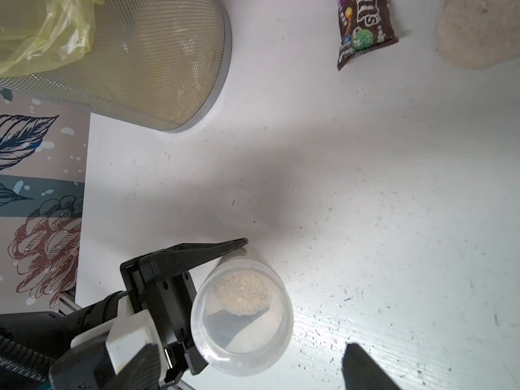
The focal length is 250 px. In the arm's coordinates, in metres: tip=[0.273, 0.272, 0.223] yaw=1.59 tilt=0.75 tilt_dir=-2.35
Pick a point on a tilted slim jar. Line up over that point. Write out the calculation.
Tilted slim jar: pixel (242, 319)
Spot straight below the gripper: (356, 274)
Gap right in the picture: about -0.029 m
Gap up in the picture: about -0.002 m
Picture right, in the arm's axes = (cos(yaw), sin(yaw)) = (cos(1.59), sin(1.59)) = (-0.019, 1.000)
Picture up, in the arm's axes = (-sin(yaw), cos(yaw)) = (-1.000, -0.019)
Move = gap right * picture right + gap up * picture up = -0.029 * (-0.019, 1.000) + (-0.002) * (-1.000, -0.019) = (0.003, -0.029) m
New position = tip + move = (0.273, 0.272) + (0.003, -0.029) = (0.276, 0.243) m
Length of the move = sqrt(0.003^2 + (-0.029)^2) = 0.029 m
Already lined up (within 0.02 m)? 0.029 >= 0.02, so no
